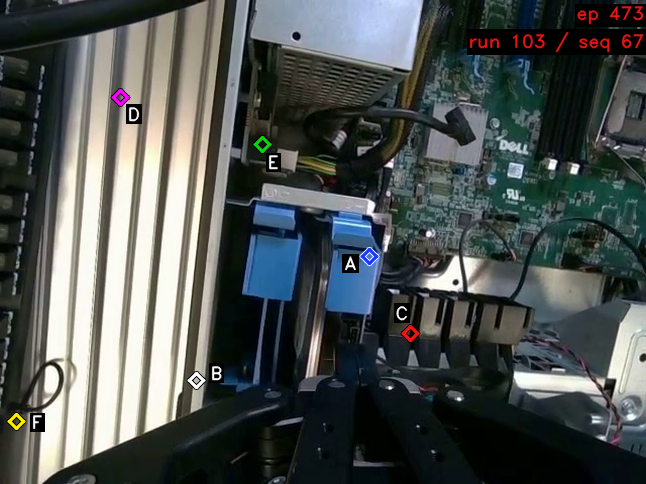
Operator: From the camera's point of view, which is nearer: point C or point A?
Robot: point A
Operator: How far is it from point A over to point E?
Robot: roughly 2.7 inches
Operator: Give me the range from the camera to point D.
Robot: roughly 11.5 inches
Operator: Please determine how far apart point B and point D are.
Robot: roughly 9.3 inches
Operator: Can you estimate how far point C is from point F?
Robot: roughly 12.4 inches
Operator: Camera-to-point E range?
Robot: roughly 6.9 inches
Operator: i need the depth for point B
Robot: roughly 6.1 inches
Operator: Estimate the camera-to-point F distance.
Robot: roughly 12.2 inches
